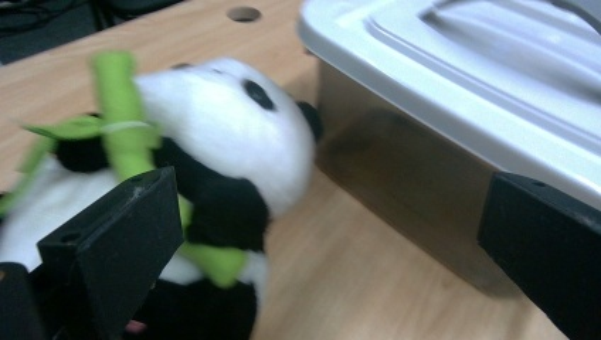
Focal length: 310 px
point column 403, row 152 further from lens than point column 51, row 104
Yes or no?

No

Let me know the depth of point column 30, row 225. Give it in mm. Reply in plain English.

From where the picture was taken, point column 30, row 225 is about 120 mm away.

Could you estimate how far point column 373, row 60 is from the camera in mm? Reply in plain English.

The camera is separated from point column 373, row 60 by 168 mm.

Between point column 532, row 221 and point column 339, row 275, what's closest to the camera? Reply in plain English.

Between point column 532, row 221 and point column 339, row 275, the one closer to the camera is point column 532, row 221.

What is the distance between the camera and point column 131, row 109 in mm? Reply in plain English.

Point column 131, row 109 lies at roughly 135 mm from the camera.

